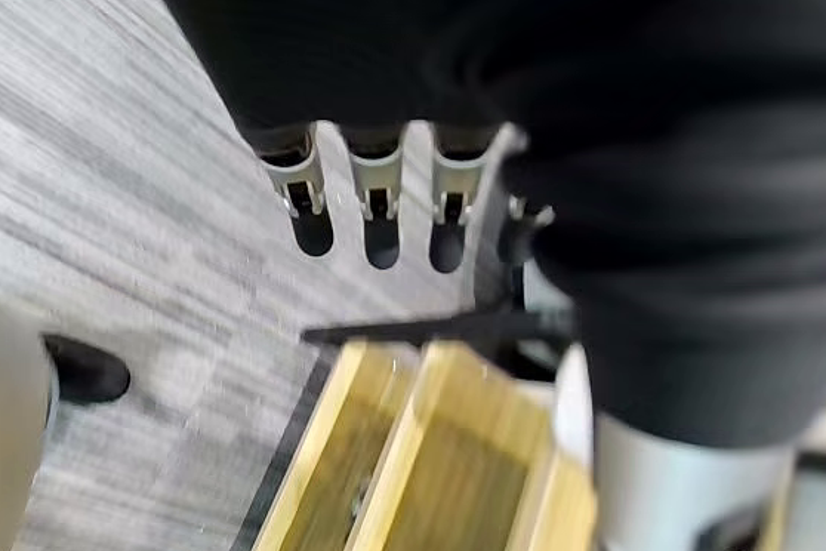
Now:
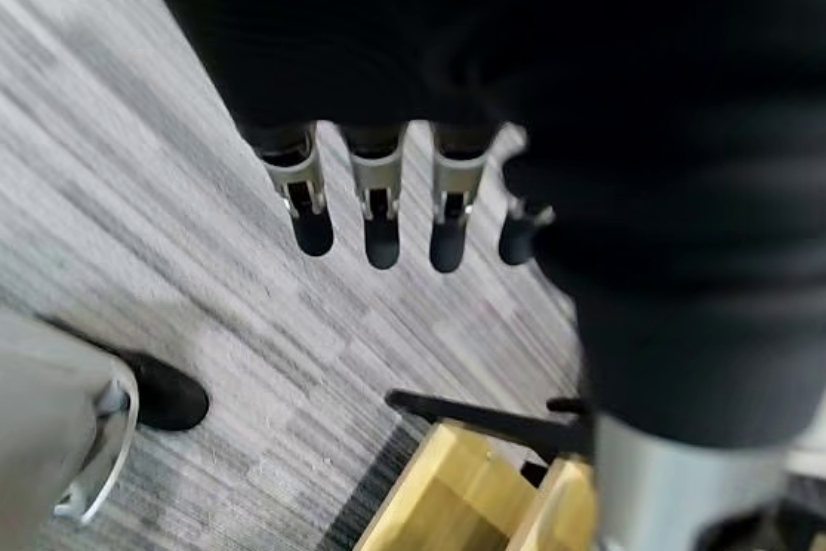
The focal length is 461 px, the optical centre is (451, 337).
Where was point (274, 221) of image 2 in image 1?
[155, 191]
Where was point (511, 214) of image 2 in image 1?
on the gripper
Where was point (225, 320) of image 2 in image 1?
[129, 291]
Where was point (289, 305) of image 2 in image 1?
[188, 267]
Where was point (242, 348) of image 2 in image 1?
[152, 315]
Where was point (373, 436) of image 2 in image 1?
[297, 371]
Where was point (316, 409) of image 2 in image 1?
[237, 357]
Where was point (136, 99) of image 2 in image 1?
out of view
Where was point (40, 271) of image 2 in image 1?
out of view
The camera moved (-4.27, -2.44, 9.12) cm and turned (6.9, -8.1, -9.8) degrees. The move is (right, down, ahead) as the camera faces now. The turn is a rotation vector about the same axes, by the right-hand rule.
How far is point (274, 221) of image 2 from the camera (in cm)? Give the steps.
In image 1: (155, 191)
Lens distortion: small
With the camera's turn undone = (155, 191) rotated by (-6.9, 8.1, 9.8) degrees = (269, 220)
Disparity in x = 269 - 274 = -5 px, too small to triangulate
Depth by eye ≈ 56.0 cm
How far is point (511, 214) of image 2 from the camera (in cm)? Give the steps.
In image 1: it moves with the camera, so can't triangulate
Depth by eye ≈ 14.6 cm
